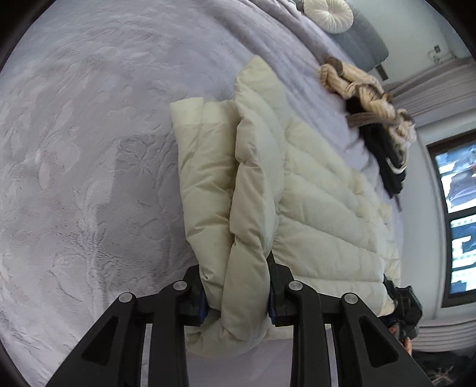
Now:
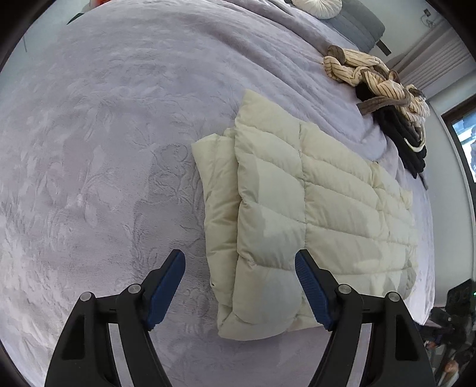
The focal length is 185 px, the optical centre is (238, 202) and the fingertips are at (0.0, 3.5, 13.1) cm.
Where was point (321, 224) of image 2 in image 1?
[297, 217]
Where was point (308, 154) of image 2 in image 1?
[290, 142]
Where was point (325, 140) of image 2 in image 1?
[311, 133]
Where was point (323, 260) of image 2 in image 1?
[298, 258]
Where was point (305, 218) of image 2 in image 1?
[279, 208]
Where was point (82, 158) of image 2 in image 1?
[50, 112]
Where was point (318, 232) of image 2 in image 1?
[292, 226]
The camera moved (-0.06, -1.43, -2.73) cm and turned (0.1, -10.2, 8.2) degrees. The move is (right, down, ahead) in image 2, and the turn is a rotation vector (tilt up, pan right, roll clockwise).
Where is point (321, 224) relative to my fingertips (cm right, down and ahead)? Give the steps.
In image 1: (297, 217)
Lens distortion: too large to triangulate
Depth by eye ≈ 17.8 cm
Right of the camera ≈ 8.7 cm
Down from the camera ≈ 2.3 cm
Offset = (right, down, depth) - fingertips = (8.7, 2.3, 17.8) - (0.0, 3.5, 13.1) = (8.7, -1.2, 4.7) cm
Would the fingertips close on that exact spot? no
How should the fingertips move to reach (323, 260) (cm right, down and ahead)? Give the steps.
In image 1: (298, 258)
Lens distortion: too large to triangulate
Depth by eye ≈ 17.0 cm
Right of the camera ≈ 8.9 cm
Down from the camera ≈ 6.0 cm
Offset = (right, down, depth) - fingertips = (8.9, 6.0, 17.0) - (0.0, 3.5, 13.1) = (8.9, 2.5, 3.9) cm
Would the fingertips close on that exact spot? no
